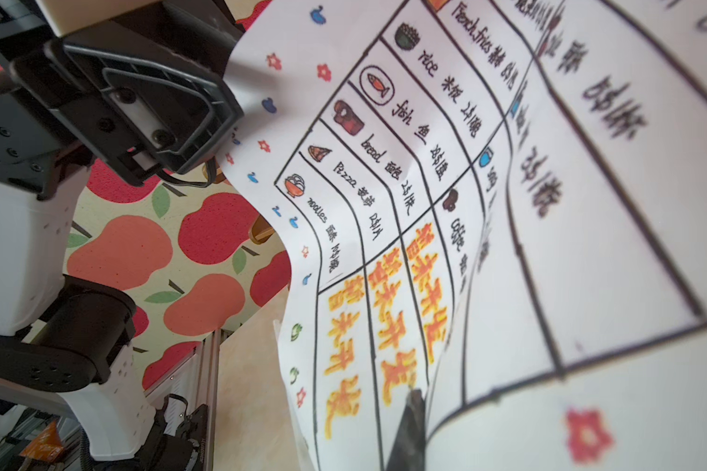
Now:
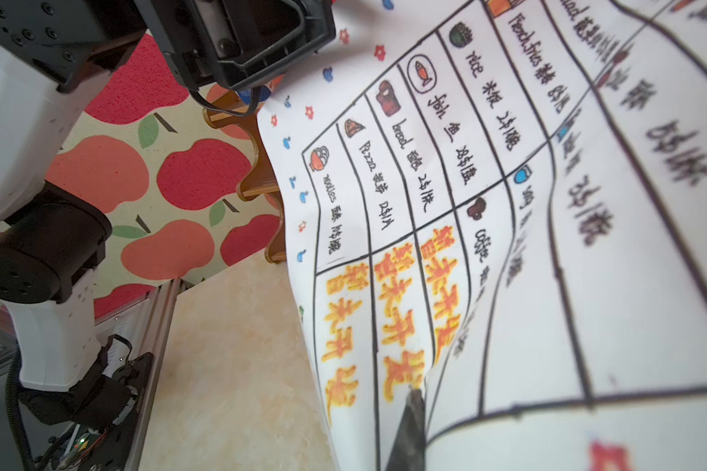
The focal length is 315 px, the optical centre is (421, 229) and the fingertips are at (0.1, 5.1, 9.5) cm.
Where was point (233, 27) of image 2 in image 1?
[161, 119]
